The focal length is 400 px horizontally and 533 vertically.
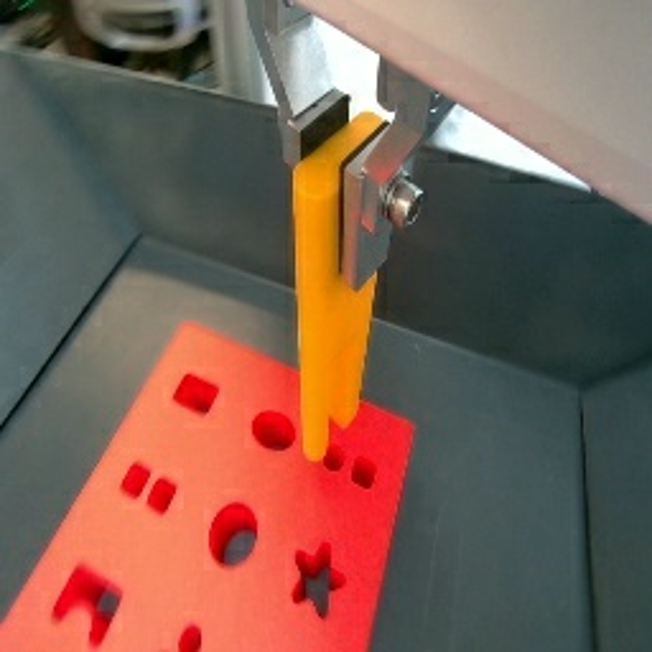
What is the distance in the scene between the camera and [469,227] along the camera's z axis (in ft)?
1.223

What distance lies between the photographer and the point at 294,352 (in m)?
0.428

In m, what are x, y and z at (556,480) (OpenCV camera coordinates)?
(0.218, 0.106, 0.361)

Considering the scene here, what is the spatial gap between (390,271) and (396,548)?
20.4 centimetres

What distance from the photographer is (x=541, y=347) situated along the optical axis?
399mm

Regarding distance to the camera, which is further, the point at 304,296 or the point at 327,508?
the point at 327,508

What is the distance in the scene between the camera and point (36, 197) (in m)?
0.426

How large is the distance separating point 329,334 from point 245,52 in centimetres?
34.4

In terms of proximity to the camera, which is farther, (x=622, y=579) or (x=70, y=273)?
(x=70, y=273)

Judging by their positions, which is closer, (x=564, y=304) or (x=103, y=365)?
(x=564, y=304)

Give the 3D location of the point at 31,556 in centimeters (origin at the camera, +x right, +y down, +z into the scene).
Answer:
(-23.8, 14.4, 32.6)

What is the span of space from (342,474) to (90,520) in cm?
19.1

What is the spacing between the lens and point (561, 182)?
32.9cm

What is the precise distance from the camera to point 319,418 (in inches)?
7.95

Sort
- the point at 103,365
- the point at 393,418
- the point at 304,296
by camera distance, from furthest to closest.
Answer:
1. the point at 103,365
2. the point at 393,418
3. the point at 304,296

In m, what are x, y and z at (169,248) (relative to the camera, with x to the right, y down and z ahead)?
(-0.190, -0.074, 0.504)

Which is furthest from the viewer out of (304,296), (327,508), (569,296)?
(569,296)

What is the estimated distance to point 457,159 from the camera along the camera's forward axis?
0.352m

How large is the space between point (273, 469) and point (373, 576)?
0.310 ft

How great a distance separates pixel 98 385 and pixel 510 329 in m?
0.424

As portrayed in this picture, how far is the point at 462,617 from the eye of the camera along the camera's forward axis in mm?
308

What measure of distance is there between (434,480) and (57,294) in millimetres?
418

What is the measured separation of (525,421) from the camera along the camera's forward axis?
0.389 meters
